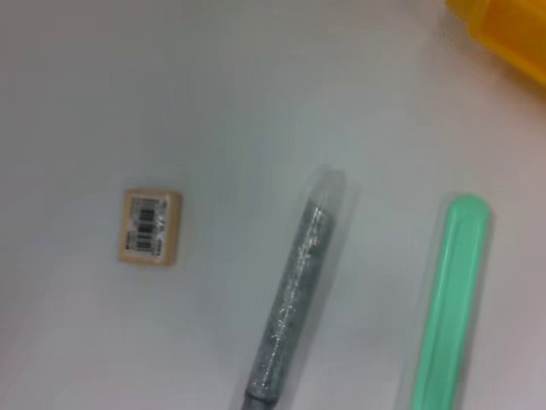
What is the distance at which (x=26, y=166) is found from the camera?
0.243 meters

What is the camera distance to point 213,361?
22.5cm

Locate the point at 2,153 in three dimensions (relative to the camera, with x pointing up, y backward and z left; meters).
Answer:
(0.025, -0.245, 0.129)

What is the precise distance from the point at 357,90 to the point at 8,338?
19.4 centimetres

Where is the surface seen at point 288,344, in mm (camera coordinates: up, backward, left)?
(-58, -218, -4)

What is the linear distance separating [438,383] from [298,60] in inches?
5.93

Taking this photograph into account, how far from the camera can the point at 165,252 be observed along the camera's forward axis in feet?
0.751

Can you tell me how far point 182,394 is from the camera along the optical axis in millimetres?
226

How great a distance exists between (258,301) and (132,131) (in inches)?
3.78

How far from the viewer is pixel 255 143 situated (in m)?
0.231

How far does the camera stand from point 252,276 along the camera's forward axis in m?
0.226

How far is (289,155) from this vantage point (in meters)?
0.229

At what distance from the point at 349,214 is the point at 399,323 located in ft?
0.164

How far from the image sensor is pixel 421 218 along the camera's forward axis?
0.220m

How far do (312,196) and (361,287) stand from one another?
0.044m

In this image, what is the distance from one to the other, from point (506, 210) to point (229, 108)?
12.7 cm

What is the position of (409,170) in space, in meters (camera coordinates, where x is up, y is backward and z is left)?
(0.015, -0.223, -0.056)

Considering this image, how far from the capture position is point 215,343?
0.741 feet
